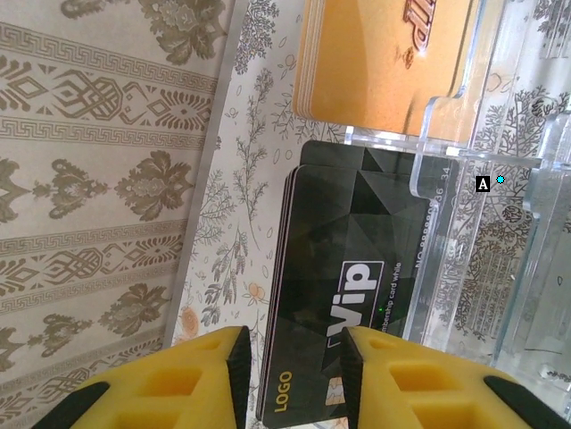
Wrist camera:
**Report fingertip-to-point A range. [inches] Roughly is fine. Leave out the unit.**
5

